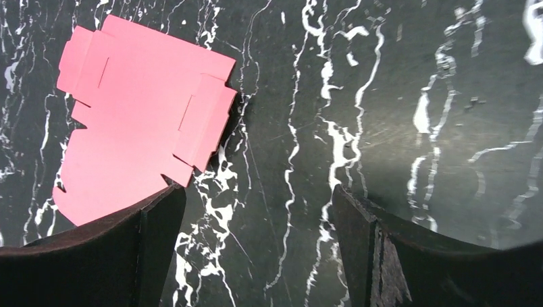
camera range to pixel (229, 151) (cm) = 25
range to pixel (286, 28) (cm) = 24
point-to-point distance pixel (286, 28)–pixel (229, 151) (cm) = 11
3D dist pixel (299, 302) to pixel (319, 58) (cm) = 19
measured depth of pixel (299, 302) (cm) = 22
